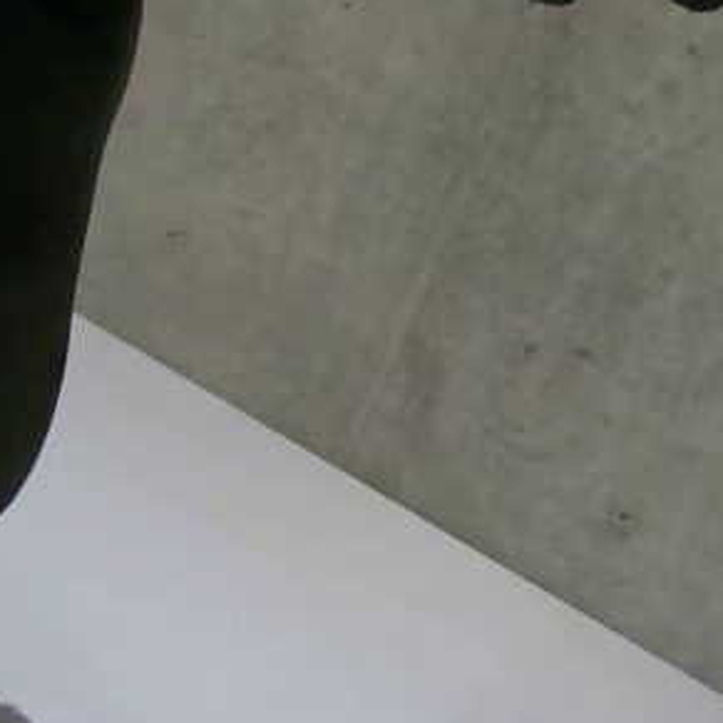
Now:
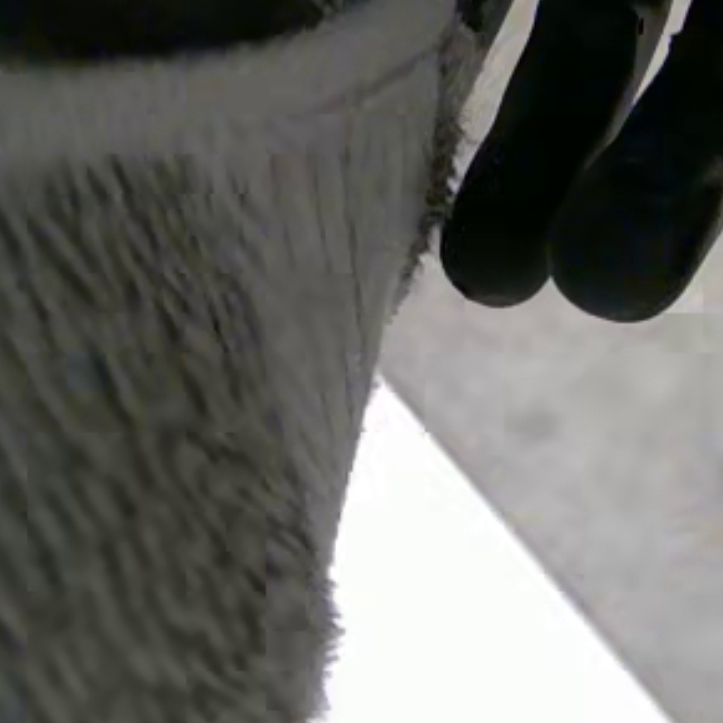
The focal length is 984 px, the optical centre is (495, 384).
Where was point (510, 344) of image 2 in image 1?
[565, 451]
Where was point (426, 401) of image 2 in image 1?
[499, 538]
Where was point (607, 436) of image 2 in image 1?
[694, 507]
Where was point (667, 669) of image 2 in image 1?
out of view
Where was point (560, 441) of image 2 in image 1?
[648, 529]
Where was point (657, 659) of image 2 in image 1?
out of view
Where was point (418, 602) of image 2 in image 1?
out of view
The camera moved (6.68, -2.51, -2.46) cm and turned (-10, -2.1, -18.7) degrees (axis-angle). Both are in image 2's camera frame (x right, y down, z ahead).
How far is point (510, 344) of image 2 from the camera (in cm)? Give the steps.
Match in image 1: (565, 451)
Lens distortion: small
Without the rotation = (565, 451) rotated by (10, 2.1, 18.7) degrees = (604, 307)
Disparity in x = 604 − 510 = 94 px
Pixels from centre = 604 − 495 = 109 px
Depth = (focal length × move right − pixels from centre × move ahead) / disparity = (984 × 6.68 − 109 × (-2.46)) / 94 = (6573.12 − (-268.14)) / 94 = 6841.26 / 94 = 72.8 cm
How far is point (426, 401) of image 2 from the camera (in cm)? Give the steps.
Match in image 1: (499, 538)
Lens distortion: small
Without the rotation = (499, 538) rotated by (10, 2.1, 18.7) degrees = (513, 367)
Disparity in x = 513 − 426 = 87 px
Pixels from centre = 513 − 495 = 18 px
Depth = (focal length × move right − pixels from centre × move ahead) / disparity = (984 × 6.68 − 18 × (-2.46)) / 87 = (6573.12 − (-44.28)) / 87 = 6617.4 / 87 = 76.1 cm
